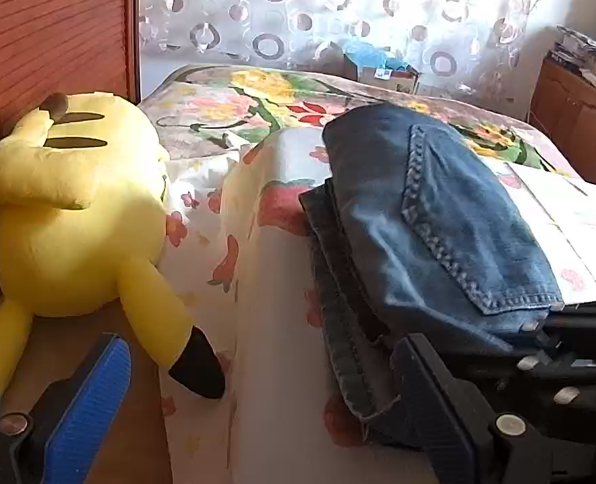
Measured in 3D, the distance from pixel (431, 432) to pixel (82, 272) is 38.5 centimeters.
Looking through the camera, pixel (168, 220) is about 55.2 centimeters away.
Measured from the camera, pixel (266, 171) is 37.9 centimeters away.
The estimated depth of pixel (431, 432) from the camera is 8.3 centimeters.
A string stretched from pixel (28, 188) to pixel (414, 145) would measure 34.2 centimeters.
